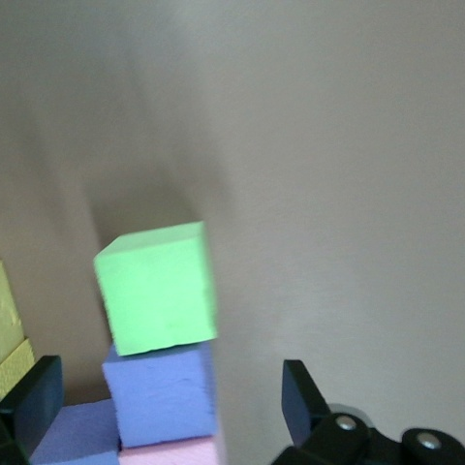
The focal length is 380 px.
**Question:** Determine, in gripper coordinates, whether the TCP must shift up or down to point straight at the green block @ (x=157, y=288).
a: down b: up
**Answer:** b: up

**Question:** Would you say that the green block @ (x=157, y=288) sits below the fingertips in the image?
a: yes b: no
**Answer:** b: no

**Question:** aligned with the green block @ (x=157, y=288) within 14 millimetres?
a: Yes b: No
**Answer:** b: No

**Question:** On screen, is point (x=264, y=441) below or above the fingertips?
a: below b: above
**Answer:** a: below

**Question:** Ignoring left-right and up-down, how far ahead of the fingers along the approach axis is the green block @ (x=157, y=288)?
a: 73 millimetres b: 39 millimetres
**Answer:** b: 39 millimetres

